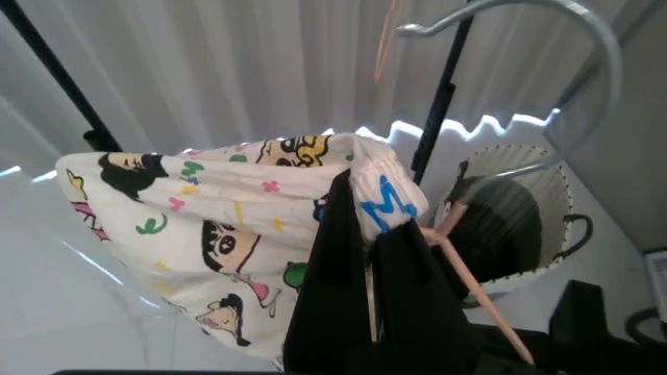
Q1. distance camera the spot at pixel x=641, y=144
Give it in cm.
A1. roughly 129.0 cm

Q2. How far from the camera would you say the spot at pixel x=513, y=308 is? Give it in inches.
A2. roughly 46.6 in

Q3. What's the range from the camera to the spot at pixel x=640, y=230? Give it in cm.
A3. roughly 132.4 cm

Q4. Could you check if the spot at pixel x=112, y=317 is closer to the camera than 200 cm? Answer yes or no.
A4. yes

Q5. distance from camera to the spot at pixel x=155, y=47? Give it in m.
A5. roughly 1.043 m

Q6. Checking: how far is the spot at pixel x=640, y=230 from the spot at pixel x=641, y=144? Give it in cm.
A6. roughly 33.9 cm

